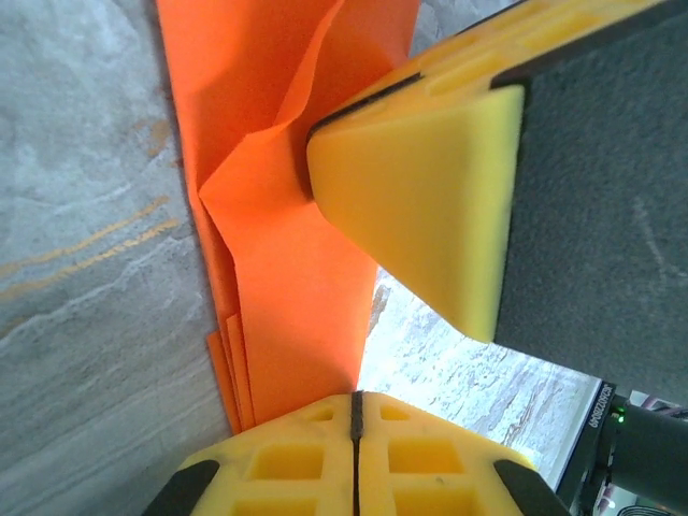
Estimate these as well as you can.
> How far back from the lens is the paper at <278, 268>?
Approx. 3.0 in.
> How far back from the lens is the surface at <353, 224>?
Approx. 2.8 in.
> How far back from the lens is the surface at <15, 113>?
Approx. 1.9 in.
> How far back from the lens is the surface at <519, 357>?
Approx. 7.1 in.
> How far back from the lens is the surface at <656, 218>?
Approx. 1.8 in.
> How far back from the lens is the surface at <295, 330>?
Approx. 3.2 in.
